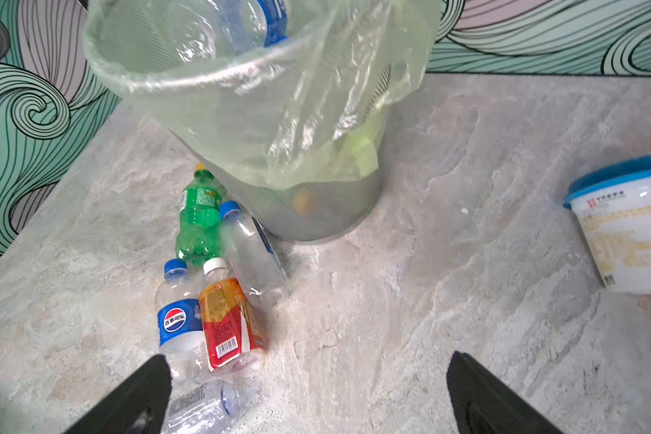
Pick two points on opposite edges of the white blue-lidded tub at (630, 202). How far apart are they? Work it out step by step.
Real size ≈ 12.0 cm
Opposite edges: (629, 159), (629, 292)
Size in pixels = 292 − 159 = 133 px
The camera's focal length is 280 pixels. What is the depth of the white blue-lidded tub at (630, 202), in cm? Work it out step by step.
Depth = focal length × real size / size in pixels = 280 × 12.0 / 133 = 25.3 cm
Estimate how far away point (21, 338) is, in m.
0.453
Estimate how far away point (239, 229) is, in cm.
38.6
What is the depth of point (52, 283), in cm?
49.0
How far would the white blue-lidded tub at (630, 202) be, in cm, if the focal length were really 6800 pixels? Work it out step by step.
Depth = focal length × real size / size in pixels = 6800 × 12.0 / 133 = 613.5 cm
